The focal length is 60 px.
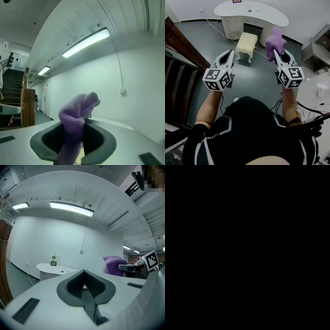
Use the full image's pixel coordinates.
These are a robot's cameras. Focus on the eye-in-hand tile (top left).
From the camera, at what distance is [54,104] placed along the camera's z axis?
7.863 ft

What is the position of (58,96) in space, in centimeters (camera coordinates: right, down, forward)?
(-96.6, 53.4, 233.5)

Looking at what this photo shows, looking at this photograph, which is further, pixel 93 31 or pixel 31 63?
pixel 31 63

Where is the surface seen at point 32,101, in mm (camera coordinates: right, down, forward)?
(-693, 254, 684)

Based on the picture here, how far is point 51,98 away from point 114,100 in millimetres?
2618

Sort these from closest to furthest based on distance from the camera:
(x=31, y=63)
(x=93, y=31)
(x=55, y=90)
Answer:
(x=93, y=31) → (x=31, y=63) → (x=55, y=90)

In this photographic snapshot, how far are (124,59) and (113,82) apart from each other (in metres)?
0.542

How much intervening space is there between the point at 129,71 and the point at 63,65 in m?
2.172

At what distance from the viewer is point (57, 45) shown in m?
1.546

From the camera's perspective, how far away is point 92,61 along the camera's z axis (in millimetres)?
1674

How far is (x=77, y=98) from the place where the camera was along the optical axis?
0.097 metres

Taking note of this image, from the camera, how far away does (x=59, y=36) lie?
127.6cm

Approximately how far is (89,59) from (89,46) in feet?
1.262

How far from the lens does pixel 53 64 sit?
250.6 centimetres

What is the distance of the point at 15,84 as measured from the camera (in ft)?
5.956

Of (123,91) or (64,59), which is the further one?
(64,59)

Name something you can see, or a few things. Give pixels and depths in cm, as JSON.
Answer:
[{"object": "cloth", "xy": [73, 116], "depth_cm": 7.9}]

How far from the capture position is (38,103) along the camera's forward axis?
358.1cm
